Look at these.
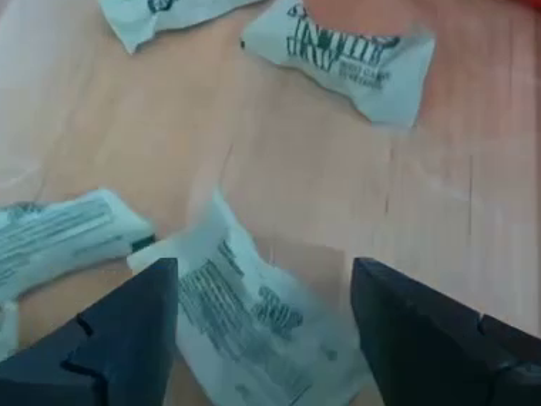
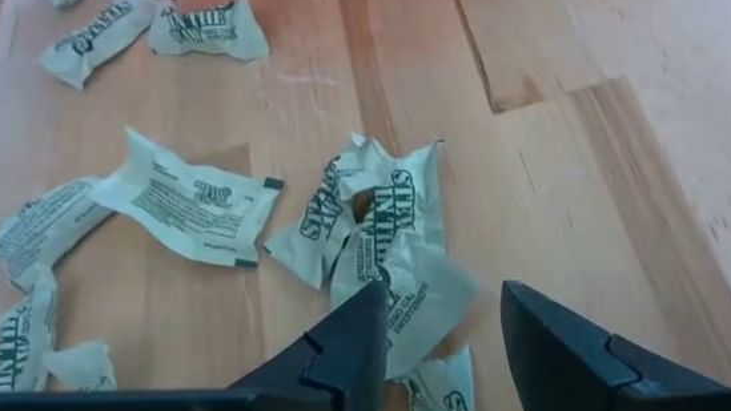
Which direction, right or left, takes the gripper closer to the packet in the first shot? right
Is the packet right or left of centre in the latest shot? left
